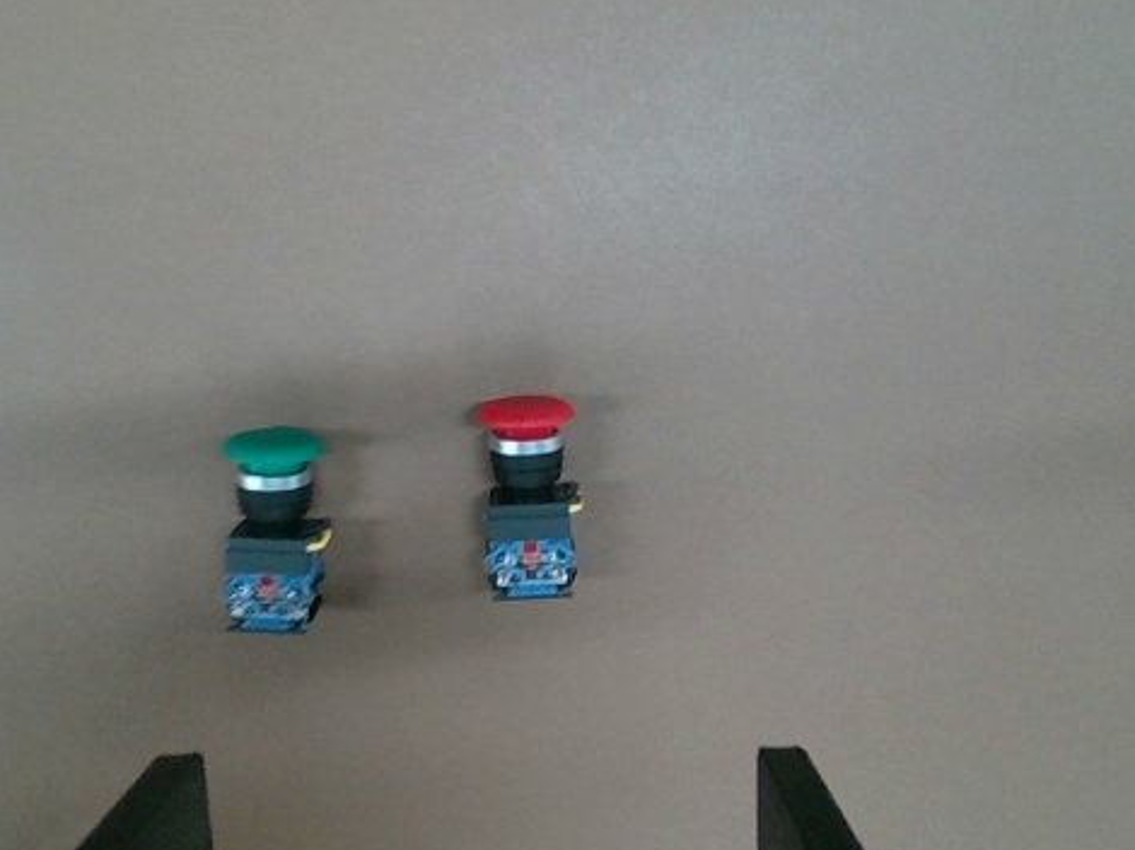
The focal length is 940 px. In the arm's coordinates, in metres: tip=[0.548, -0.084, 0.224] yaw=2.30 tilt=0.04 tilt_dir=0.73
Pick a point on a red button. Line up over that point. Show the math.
Red button: pixel (522, 496)
Where the gripper would land: (511, 494)
Offset right in the image ≈ 0.004 m
Offset up in the image ≈ -0.001 m
Image right, in the arm's axes = (cos(yaw), sin(yaw)) = (cos(2.30), sin(2.30)) = (-0.666, 0.746)
Image up, in the arm's axes = (-sin(yaw), cos(yaw)) = (-0.746, -0.666)
Move = offset right * image right + offset up * image up = 0.004 * (-0.666, 0.746) + (-0.001) * (-0.746, -0.666) = (-0.002, 0.004) m
Goal = tip + move = (0.548, -0.084) + (-0.002, 0.004) = (0.546, -0.080) m
Length of the move = sqrt((-0.002)^2 + 0.004^2) = 0.004 m
Lined up to begin with (within 0.02 m)? 0.004 < 0.02, so yes
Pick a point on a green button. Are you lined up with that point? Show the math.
Green button: pixel (271, 515)
Where the gripper would land: (511, 494)
Offset right in the image ≈ -0.095 m
Offset up in the image ≈ -0.006 m
Image right, in the arm's axes = (cos(yaw), sin(yaw)) = (cos(2.30), sin(2.30)) = (-0.666, 0.746)
Image up, in the arm's axes = (-sin(yaw), cos(yaw)) = (-0.746, -0.666)
Move = offset right * image right + offset up * image up = -0.095 * (-0.666, 0.746) + (-0.006) * (-0.746, -0.666) = (0.068, -0.067) m
Goal = tip + move = (0.548, -0.084) + (0.068, -0.067) = (0.616, -0.151) m
Length of the move = sqrt(0.068^2 + (-0.067)^2) = 0.095 m
Lined up (within 0.02 m)? 0.095 >= 0.02, so no
